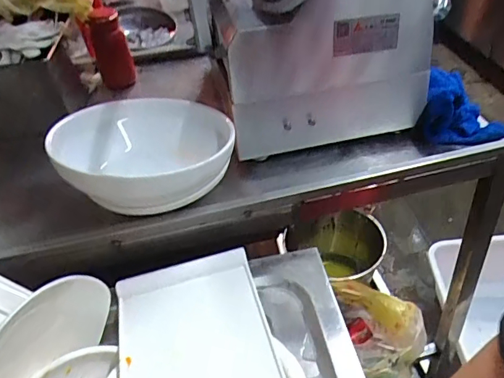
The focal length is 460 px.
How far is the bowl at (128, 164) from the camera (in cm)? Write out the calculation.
Edges: (43, 146), (234, 146)
Real span ≈ 27.0 cm
Span in pixels = 234 - 43 = 191 px
Distance = focal length × real span / span in pixels = 460 × 27.0 / 191 = 65.0 cm
